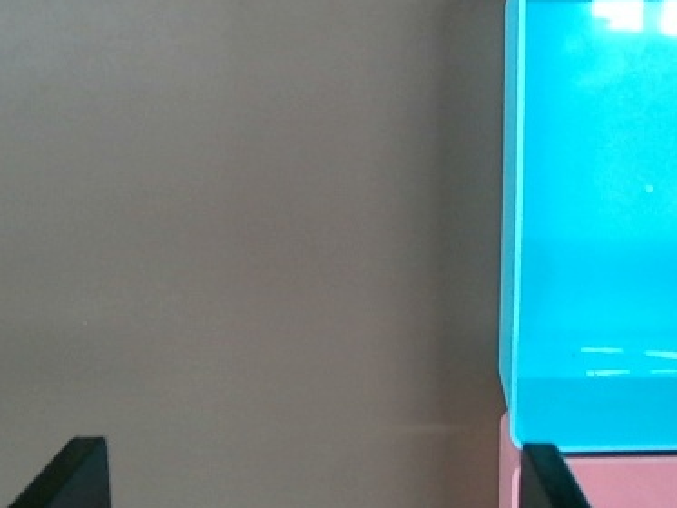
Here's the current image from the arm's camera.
<question>distance camera point (147, 507)
I need it in metres. Use a full sentence.</question>
<answer>Relative to the camera, point (147, 507) sits at a depth of 0.599 meters.</answer>
<question>How far apart, point to point, are point (22, 258) and point (648, 167) (metres)? Use a full sentence.</question>
<answer>A string stretched from point (22, 258) to point (648, 167) would measure 0.490 meters.</answer>
<question>Tell me how far into the scene point (236, 126) sits, measured from the camera. I need it in metres. Use a full sentence.</question>
<answer>The camera's distance to point (236, 126) comes out to 0.530 meters.</answer>
